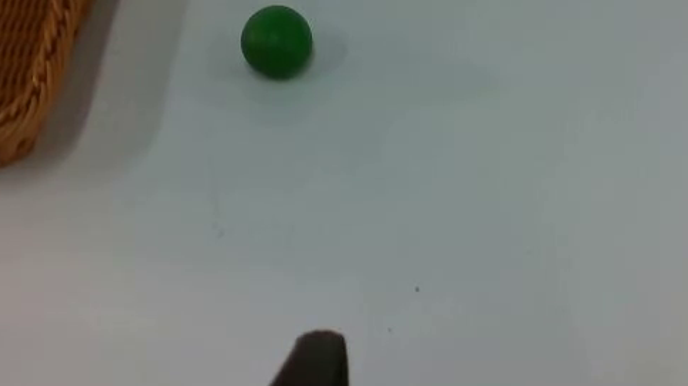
Q1. Please work out how wide the green ball @ column 275, row 43 is.
A. 6.0 in
B. 3.3 in
C. 1.8 in
A1. C

Q2. I want to know how far the green ball @ column 275, row 43 is from the camera.
A. 56.4 in
B. 34.2 in
C. 20.7 in
A2. C

